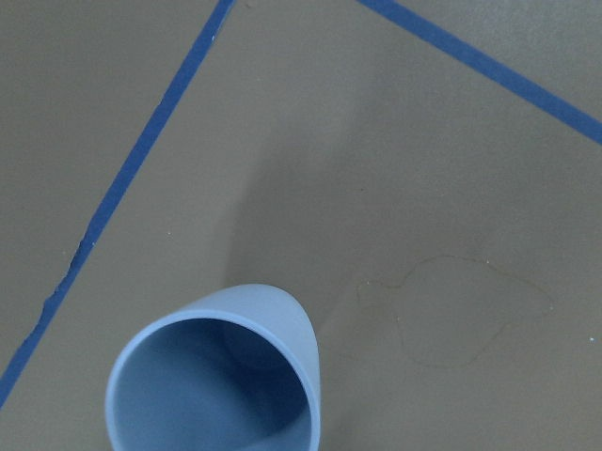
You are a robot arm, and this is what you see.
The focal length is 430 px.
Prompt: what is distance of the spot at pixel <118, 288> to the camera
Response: Looks like 10.6 inches.

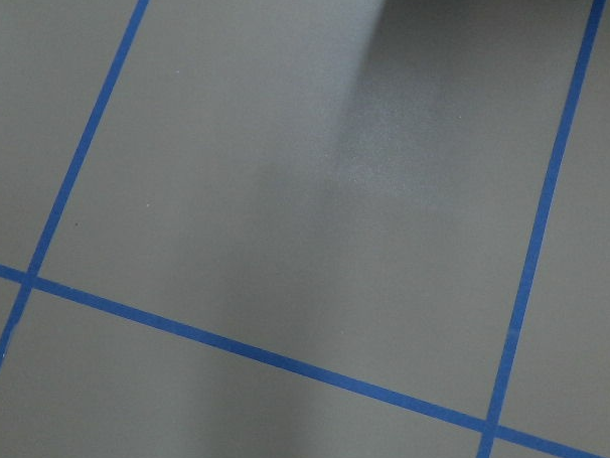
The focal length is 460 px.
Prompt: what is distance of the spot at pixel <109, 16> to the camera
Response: Looks like 17.0 inches.

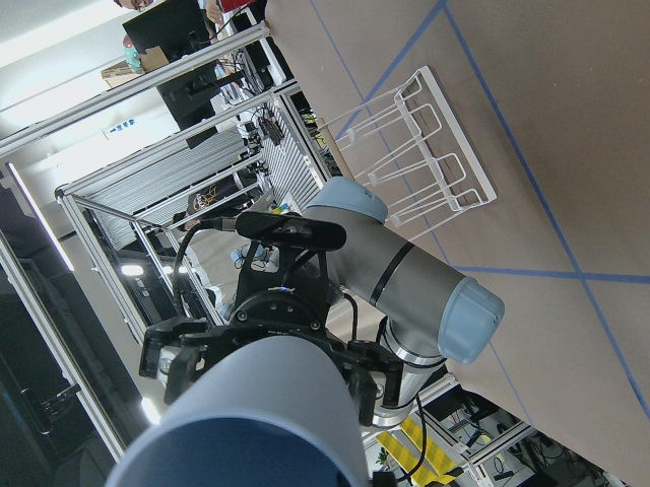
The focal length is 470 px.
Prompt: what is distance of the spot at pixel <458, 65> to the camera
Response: Looks like 24.8 inches.

